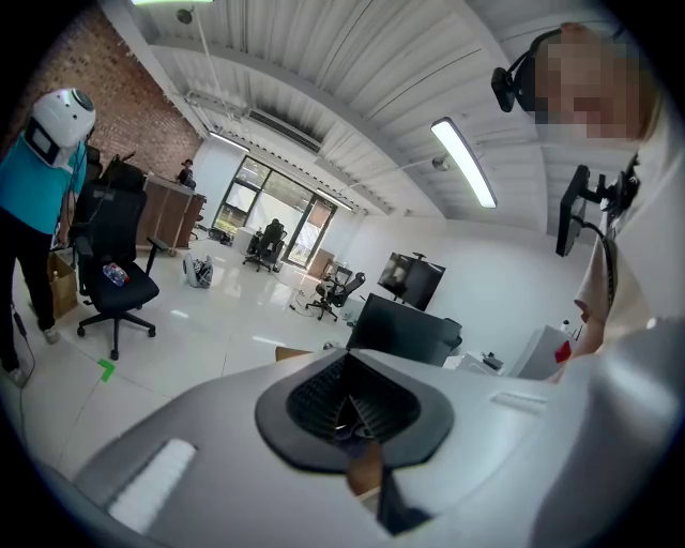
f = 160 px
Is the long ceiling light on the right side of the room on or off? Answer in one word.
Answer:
On
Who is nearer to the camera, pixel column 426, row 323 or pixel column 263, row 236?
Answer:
Pixel column 426, row 323
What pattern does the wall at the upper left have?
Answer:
Reddish-brown brickwork
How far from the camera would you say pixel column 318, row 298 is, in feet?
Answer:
~11.8 feet
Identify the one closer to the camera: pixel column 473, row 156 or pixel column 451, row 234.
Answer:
Pixel column 473, row 156
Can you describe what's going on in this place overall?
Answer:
This is a bright, open workspace with a shiny pale floor, white walls and a corrugated ceiling. Several dark office chairs and screens are spread around the room. A person in a blue top and a white helmet-like headset stands on the left, and another person wearing dark gear is close by on the right.
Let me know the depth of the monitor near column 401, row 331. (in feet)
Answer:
~1.2 feet
